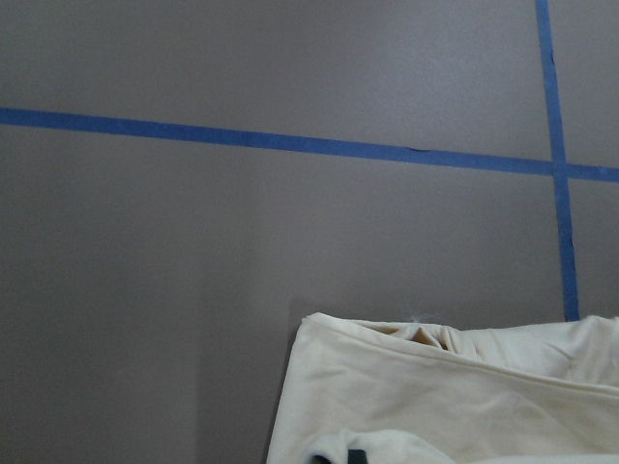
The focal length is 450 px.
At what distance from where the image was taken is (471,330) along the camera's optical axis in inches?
10.20

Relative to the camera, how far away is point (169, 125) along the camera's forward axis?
0.27 m

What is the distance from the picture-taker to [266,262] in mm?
257

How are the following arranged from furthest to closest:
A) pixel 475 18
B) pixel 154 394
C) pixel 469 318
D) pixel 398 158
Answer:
1. pixel 475 18
2. pixel 398 158
3. pixel 469 318
4. pixel 154 394

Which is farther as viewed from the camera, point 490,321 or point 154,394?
point 490,321

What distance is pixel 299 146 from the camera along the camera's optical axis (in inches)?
10.91

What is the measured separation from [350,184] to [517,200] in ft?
0.36

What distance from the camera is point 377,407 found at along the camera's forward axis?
9.50 inches

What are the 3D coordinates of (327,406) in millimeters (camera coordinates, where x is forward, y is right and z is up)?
(239, 9, -91)

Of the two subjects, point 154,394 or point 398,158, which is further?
point 398,158

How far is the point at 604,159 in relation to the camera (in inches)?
11.84

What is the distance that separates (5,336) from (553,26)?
0.40m

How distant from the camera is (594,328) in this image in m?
0.26

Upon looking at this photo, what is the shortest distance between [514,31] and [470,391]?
24.5cm

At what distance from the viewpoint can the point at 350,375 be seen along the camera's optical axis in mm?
242

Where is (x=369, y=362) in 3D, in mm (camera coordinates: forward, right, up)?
(244, 32, -69)

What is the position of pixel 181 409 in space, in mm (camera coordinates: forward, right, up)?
(237, -68, -92)

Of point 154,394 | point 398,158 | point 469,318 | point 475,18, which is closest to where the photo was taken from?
point 154,394

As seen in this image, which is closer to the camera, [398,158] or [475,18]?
[398,158]

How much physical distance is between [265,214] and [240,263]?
3.3 cm

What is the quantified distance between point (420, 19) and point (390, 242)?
159 mm

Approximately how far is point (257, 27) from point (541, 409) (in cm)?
28.5

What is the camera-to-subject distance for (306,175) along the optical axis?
273mm
